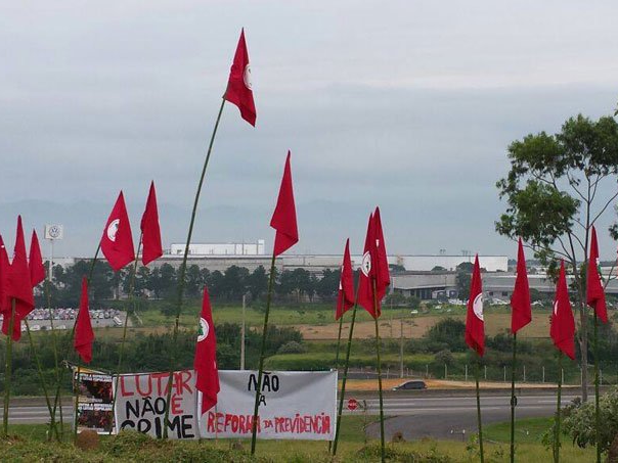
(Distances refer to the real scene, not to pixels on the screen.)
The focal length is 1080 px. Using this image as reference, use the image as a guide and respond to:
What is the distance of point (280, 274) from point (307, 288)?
5134 millimetres

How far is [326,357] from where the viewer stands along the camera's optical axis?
44.0 meters

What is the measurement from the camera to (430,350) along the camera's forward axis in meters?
51.5

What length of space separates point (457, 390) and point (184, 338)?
13.4 m

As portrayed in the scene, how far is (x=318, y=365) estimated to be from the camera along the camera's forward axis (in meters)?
41.0

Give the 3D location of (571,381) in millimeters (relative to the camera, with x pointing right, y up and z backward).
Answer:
(11069, -6344, -45450)

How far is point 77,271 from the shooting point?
69221 mm

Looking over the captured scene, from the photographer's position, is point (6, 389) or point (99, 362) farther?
point (99, 362)

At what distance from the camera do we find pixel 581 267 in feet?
114

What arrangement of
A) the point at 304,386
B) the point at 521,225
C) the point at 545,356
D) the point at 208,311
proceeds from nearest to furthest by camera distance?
1. the point at 208,311
2. the point at 304,386
3. the point at 521,225
4. the point at 545,356

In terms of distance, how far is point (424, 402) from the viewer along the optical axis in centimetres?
3671

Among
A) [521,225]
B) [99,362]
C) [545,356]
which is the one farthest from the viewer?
[545,356]

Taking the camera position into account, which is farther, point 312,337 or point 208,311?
point 312,337

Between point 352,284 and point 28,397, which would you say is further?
point 28,397

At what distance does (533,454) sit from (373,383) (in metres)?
20.5

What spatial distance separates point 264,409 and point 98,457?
16.3 ft

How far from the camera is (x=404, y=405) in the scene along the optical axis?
1401 inches

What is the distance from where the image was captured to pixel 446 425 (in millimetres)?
30211

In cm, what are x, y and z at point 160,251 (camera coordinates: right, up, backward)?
(-203, -28, -1473)

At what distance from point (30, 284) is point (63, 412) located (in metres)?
14.2

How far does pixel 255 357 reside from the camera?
44.3 meters

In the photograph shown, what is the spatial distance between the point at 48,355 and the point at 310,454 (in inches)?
1090

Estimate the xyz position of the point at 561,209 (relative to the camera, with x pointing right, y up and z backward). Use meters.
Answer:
(7.37, 0.66, -31.50)
